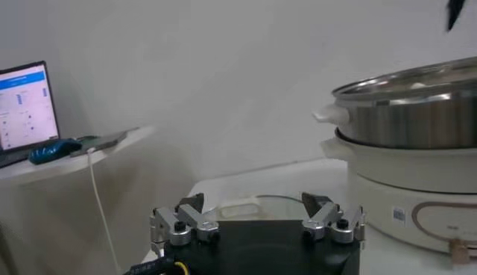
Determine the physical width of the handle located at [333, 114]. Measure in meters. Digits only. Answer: 0.052
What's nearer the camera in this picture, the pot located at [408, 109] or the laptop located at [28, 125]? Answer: pot
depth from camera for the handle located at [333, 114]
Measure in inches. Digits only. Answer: 14.7
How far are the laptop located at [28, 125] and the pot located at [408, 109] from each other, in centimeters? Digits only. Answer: 93.6
